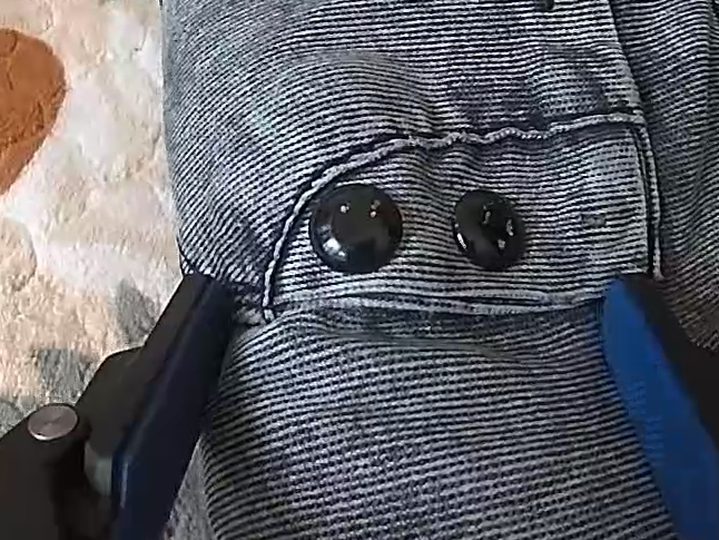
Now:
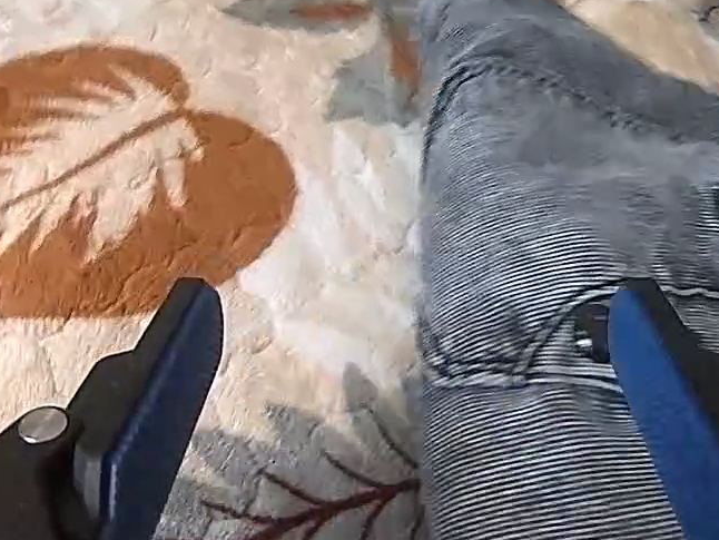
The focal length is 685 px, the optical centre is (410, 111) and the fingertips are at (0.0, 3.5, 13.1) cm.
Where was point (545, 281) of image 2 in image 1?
[278, 166]
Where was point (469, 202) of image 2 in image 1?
[184, 77]
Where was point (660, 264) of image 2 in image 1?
[447, 101]
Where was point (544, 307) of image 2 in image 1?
[277, 206]
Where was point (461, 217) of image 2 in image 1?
[179, 100]
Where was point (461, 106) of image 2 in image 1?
out of view
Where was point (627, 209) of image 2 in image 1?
[390, 32]
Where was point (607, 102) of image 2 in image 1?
out of view
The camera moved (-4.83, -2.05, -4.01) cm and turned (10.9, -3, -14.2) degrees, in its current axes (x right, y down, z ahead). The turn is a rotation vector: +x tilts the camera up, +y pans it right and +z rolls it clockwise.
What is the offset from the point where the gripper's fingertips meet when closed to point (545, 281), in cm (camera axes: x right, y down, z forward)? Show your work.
In image 1: (278, 166)
Lens distortion: small
Without the rotation = (278, 166) rotated by (-10.9, 3, 14.2) degrees = (285, 267)
Parallax in x = 285 − 545 = -260 px
Pixels from centre = 285 − 410 = -125 px
Depth = (focal length × move right − pixels from centre × move ahead) ÷ parallax = (685 × (-4.83) − (-125) × (-4.01)) ÷ (-260) = (-3308.55 − 501.25) ÷ (-260) = -3809.8 ÷ (-260) = 14.7 cm
Right of the camera ≈ 3.0 cm
Down from the camera ≈ 3.8 cm
From the fingertips = (right, down, depth) − fingertips = (3.0, 3.8, 14.7) − (0.0, 3.5, 13.1) = (3.0, 0.3, 1.6) cm
Would closing now pinch that exact spot? maybe
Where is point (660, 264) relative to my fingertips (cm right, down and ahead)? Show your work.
In image 1: (447, 101)
Lens distortion: too large to triangulate
Estimated depth ≈ 15.9 cm
Right of the camera ≈ 6.2 cm
Down from the camera ≈ 3.8 cm
From the fingertips = (right, down, depth) − fingertips = (6.2, 3.8, 15.9) − (0.0, 3.5, 13.1) = (6.2, 0.3, 2.8) cm
Would closing now pinch that exact spot? no
